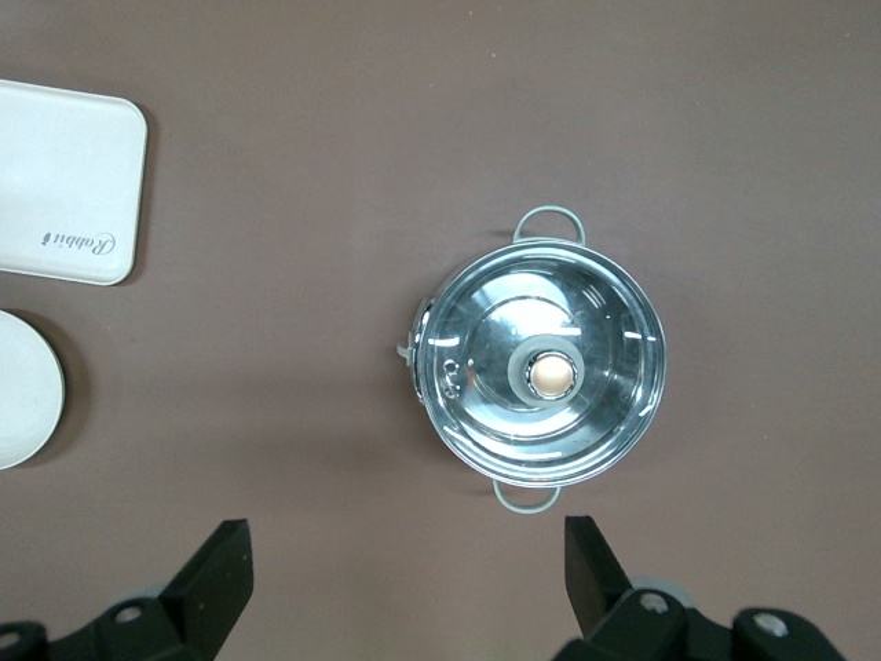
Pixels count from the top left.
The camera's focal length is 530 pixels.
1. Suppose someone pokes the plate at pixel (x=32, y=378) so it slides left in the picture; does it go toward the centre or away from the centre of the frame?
Away from the centre.
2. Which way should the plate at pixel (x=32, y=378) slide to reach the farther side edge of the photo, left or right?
Right.
